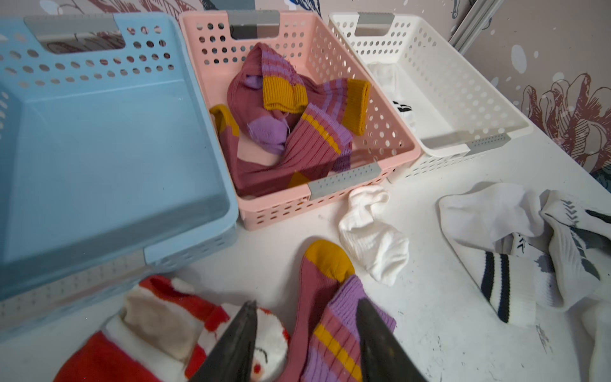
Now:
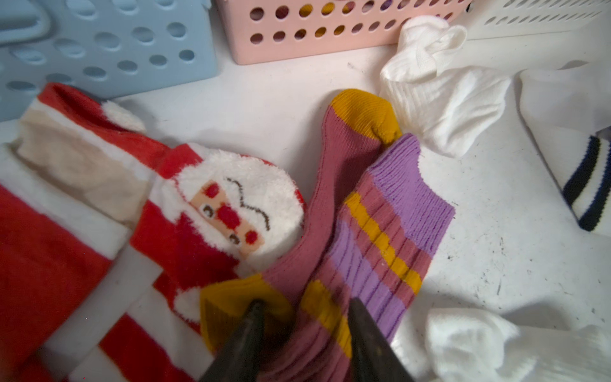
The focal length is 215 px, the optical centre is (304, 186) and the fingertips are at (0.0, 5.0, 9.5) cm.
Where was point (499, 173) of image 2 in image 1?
[431, 283]
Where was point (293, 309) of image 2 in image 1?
out of view
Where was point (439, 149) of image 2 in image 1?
[378, 281]
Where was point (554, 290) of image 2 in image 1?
[485, 378]
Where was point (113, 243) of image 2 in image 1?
[175, 376]
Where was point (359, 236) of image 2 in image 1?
[325, 354]
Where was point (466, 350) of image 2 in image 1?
out of view
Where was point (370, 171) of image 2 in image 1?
[329, 305]
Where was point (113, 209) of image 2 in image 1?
[176, 351]
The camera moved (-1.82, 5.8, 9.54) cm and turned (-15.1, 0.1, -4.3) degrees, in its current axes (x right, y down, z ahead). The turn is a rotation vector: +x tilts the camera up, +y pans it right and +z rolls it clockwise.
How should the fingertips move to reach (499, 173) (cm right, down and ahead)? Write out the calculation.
Match in image 1: (431, 283)
Lens distortion: small
With the camera's turn undone = (431, 283) rotated by (15.1, -0.1, 4.3) degrees = (415, 229)
Disparity in x = 415 - 499 = -84 px
Pixels from centre = 415 - 304 = 111 px
Depth = (focal length × move right - pixels from centre × move ahead) / disparity = (215 × (-1.82) - 111 × 9.54) / (-84) = (-391.3 - 1058.94) / (-84) = -1450.24 / (-84) = 17.3 cm
Right of the camera = (x - centre x) × depth / focal length = (499 - 304) × 17.3 / 215 = 15.7 cm
Down from the camera = (y - centre y) × depth / focal length = (173 - 186) × 17.3 / 215 = -1.0 cm
From the fingertips = (right, down, depth) - fingertips = (15.7, -1.0, 17.3) - (0.0, 5.0, 9.5) = (15.7, -6.0, 7.8) cm
Between the fingers? no
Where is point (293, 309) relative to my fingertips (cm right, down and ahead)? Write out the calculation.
Match in image 1: out of view, so can't triangulate
Estimated depth ≈ 8.6 cm
Right of the camera ≈ -0.4 cm
Down from the camera ≈ 4.6 cm
From the fingertips = (right, down, depth) - fingertips = (-0.4, 4.6, 8.6) - (0.0, 5.0, 9.5) = (-0.4, -0.4, -0.9) cm
Between the fingers? yes
